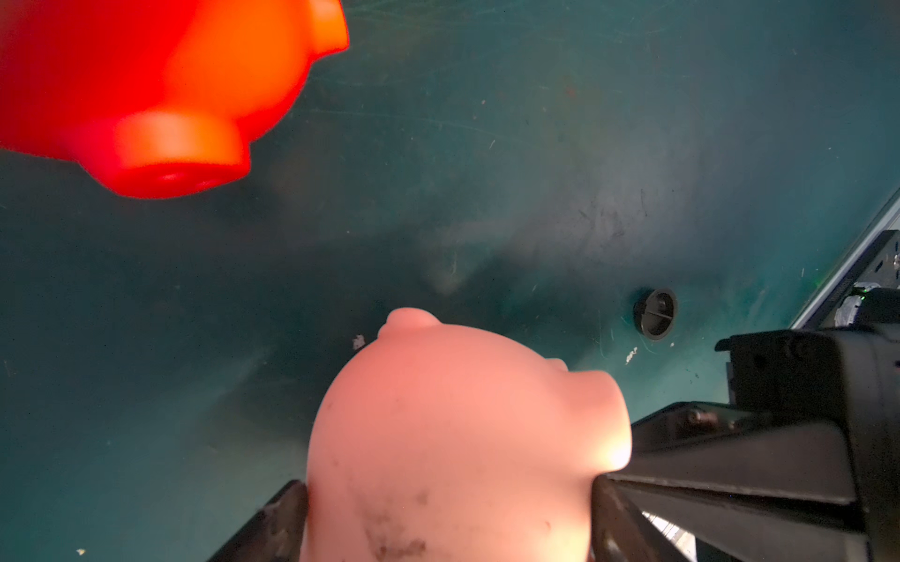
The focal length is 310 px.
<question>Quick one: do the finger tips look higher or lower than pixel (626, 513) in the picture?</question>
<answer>higher</answer>
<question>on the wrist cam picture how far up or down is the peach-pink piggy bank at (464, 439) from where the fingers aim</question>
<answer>up: 2.0 centimetres</answer>
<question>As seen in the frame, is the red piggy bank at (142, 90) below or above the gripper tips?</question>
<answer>above</answer>
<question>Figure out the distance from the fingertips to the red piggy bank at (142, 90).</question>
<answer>approx. 10.8 centimetres</answer>
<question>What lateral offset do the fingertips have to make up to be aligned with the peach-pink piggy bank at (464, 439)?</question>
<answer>right: 0.5 centimetres</answer>
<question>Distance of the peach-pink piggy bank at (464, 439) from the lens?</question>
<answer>approx. 8.0 centimetres</answer>
